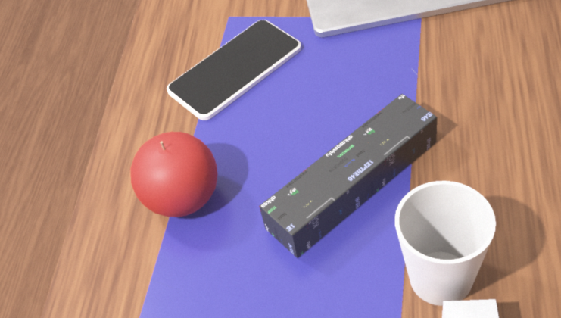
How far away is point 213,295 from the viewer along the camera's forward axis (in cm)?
68.0

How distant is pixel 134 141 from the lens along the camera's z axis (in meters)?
0.811

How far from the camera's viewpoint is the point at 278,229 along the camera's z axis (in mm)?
682

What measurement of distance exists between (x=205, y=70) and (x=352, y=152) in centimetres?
22.8

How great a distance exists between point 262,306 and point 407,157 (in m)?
0.201

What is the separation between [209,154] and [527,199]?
0.300 meters

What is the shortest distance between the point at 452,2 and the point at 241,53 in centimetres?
24.9

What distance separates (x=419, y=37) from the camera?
849mm

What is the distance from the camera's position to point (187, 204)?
0.698 metres

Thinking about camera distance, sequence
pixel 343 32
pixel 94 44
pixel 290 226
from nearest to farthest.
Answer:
1. pixel 290 226
2. pixel 343 32
3. pixel 94 44

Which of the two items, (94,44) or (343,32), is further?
(94,44)

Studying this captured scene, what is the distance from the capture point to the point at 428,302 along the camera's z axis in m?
0.646

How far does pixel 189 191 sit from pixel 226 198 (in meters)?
0.063

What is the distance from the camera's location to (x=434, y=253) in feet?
2.205

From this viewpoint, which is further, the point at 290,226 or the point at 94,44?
the point at 94,44

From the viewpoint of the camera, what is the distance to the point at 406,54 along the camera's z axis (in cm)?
83.6

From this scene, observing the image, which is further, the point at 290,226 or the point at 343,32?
the point at 343,32

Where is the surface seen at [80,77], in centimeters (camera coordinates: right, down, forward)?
(-48.4, -19.7, 183.2)

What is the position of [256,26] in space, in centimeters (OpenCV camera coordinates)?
(-2.8, -15.6, 88.6)

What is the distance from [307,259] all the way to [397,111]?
0.556 feet

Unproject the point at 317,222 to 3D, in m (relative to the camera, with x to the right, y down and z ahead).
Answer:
(0.033, 0.058, 0.679)

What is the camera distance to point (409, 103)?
0.737 meters

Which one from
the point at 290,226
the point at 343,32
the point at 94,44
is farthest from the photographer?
the point at 94,44
